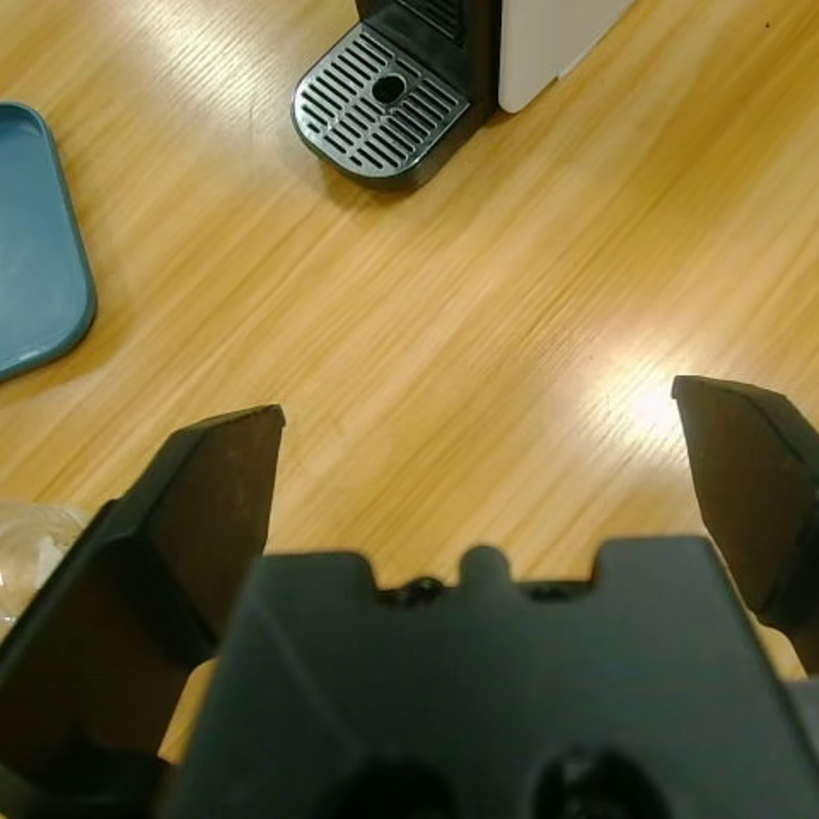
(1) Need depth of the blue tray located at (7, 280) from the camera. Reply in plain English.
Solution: The scene depth at the blue tray located at (7, 280) is 286 millimetres.
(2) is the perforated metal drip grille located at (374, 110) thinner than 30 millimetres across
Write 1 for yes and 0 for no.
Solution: 0
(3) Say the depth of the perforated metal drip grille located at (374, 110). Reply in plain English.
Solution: Looking through the camera, the perforated metal drip grille located at (374, 110) is about 277 millimetres away.
